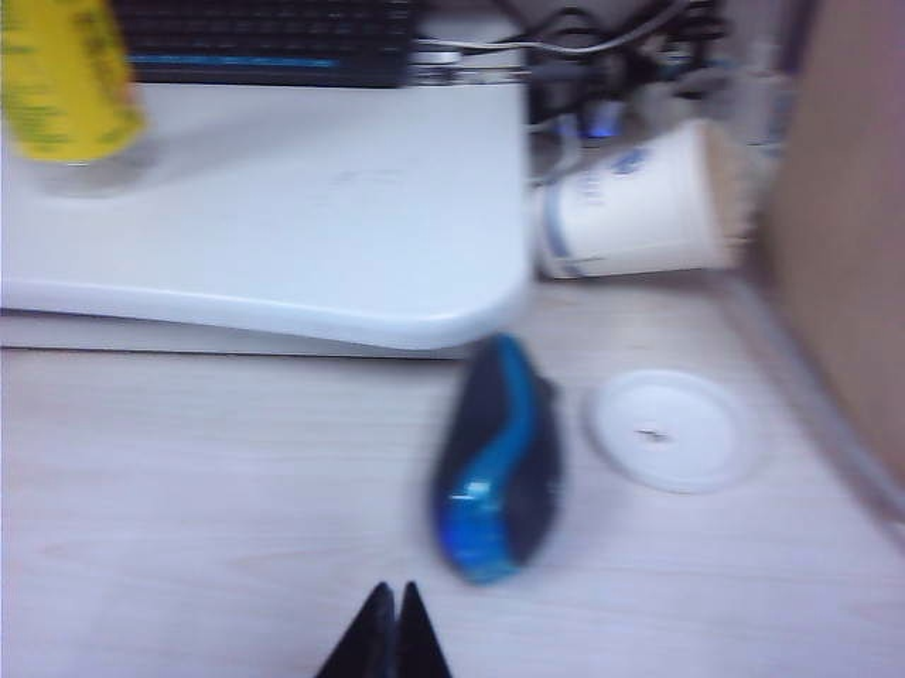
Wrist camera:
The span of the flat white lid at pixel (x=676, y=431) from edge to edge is 0.070 m.
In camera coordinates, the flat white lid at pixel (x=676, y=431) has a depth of 0.282 m.
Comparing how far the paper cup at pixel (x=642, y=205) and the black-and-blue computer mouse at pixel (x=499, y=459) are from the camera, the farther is the paper cup.
